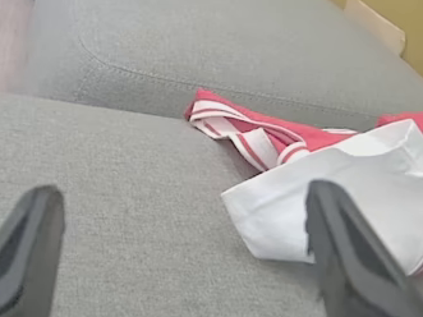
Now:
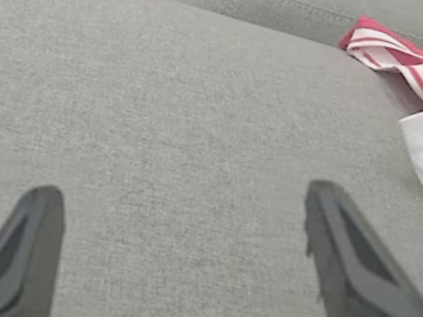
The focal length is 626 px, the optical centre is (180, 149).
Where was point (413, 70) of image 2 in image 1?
[242, 138]
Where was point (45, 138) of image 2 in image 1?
out of view
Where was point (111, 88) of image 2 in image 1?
out of view
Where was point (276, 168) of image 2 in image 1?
[106, 258]
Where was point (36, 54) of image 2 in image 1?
out of view
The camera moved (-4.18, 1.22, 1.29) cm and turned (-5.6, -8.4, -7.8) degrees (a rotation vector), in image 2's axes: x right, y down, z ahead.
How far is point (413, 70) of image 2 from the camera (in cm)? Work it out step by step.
In image 1: (242, 138)
Lens distortion: small
Without the rotation = (242, 138) rotated by (5.6, 8.4, 7.8) degrees = (342, 91)
Shift in x = 342 - 413 = -71 px
Pixels from centre = 342 - 180 = 162 px
Depth = (focal length * move right - pixels from centre * move ahead) / shift = (626 * (-4.18) - 162 * 1.29) / (-71) = (-2616.68 - 208.98) / (-71) = -2825.66 / (-71) = 39.8 cm
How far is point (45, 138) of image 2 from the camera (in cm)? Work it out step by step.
In image 1: out of view, so can't triangulate
Depth ≈ 27.1 cm
